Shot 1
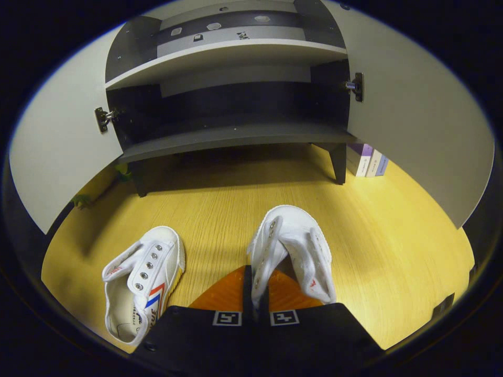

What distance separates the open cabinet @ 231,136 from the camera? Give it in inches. 10.0 inches
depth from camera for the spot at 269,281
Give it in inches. 4.2 inches
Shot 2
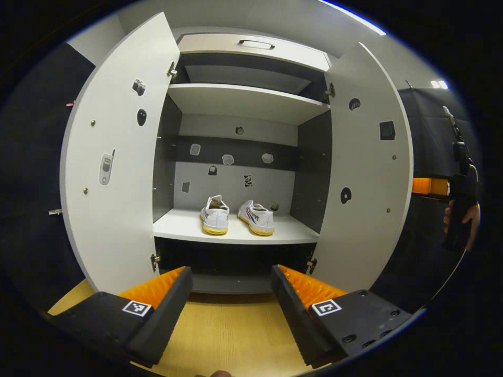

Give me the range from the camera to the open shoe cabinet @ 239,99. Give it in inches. 18.7 inches
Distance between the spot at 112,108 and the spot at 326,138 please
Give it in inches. 20.8 inches
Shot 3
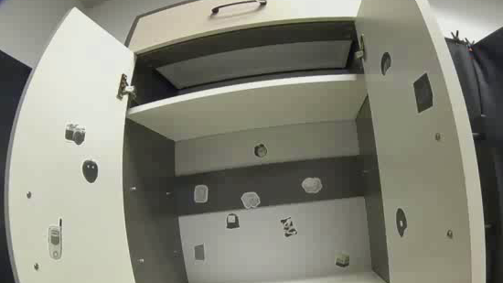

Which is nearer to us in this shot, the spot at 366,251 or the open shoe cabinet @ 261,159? the spot at 366,251
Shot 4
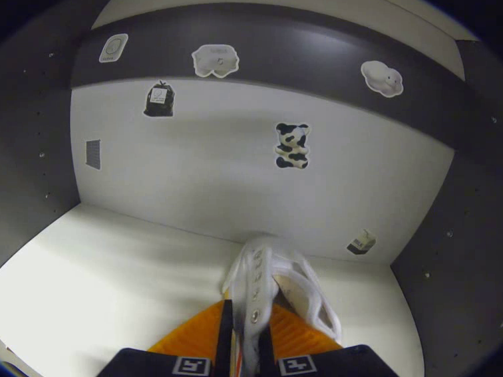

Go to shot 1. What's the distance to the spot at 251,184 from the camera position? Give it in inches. 14.0 inches
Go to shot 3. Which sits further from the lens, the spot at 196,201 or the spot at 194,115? the spot at 196,201
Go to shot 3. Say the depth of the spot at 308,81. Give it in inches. 20.6 inches
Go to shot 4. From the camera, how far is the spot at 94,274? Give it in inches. 6.0 inches
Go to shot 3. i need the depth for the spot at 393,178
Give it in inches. 13.8 inches
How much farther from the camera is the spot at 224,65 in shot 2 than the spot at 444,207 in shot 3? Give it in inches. 9.8 inches
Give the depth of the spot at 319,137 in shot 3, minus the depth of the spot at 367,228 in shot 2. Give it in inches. 18.8 inches
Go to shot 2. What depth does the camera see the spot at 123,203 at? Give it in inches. 9.2 inches
